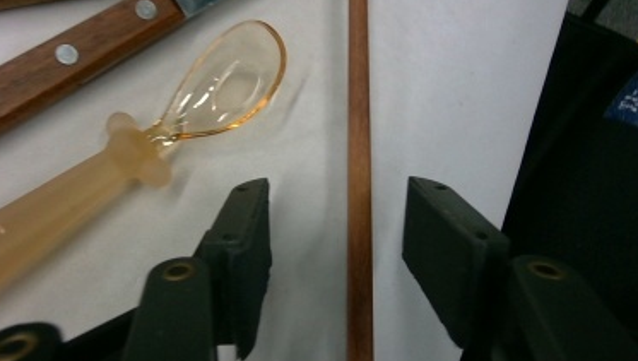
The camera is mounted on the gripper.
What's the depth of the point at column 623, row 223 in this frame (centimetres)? around 15.5 cm
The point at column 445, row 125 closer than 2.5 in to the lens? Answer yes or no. no
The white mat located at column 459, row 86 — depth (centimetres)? around 13.7 cm
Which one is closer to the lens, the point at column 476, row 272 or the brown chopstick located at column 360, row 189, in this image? the point at column 476, row 272
